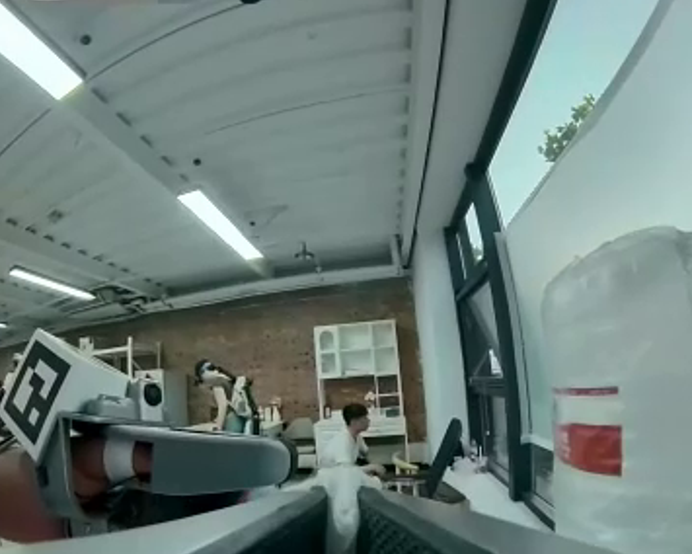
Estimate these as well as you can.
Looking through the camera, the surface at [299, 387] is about 12 feet away.
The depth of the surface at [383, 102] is 6 feet.
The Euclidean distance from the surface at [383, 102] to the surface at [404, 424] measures 10 feet.
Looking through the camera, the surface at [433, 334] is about 9 feet away.
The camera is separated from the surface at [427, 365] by 10 feet.
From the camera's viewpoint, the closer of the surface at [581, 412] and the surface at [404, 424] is the surface at [581, 412].
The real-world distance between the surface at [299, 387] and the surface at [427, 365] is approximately 6 feet.
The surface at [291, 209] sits 10 feet from the camera.
